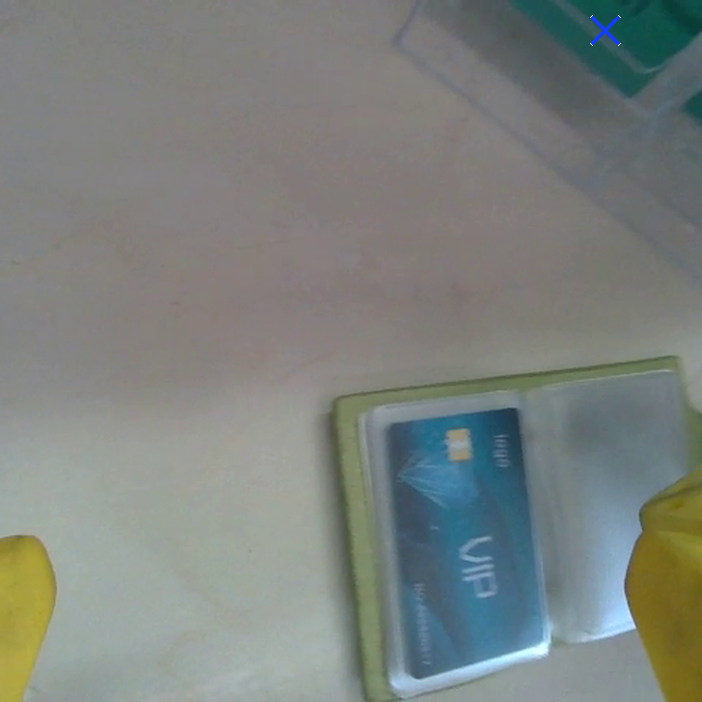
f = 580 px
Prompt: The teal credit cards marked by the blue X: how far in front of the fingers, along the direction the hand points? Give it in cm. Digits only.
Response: 17.6

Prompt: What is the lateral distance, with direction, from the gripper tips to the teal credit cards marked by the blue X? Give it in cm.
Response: right: 10.2

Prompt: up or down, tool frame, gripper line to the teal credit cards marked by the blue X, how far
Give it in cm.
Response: up: 8.8

